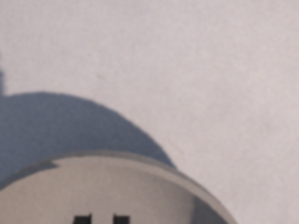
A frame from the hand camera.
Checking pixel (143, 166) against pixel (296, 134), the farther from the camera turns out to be pixel (296, 134).
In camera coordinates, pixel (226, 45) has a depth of 19.0 centimeters.
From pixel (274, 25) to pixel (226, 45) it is 2.3 centimeters.
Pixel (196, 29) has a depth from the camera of 18.8 centimeters.
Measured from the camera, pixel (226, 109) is 19.9 centimeters away.
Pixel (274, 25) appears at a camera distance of 18.7 centimeters.
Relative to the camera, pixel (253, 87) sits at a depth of 19.6 centimeters.
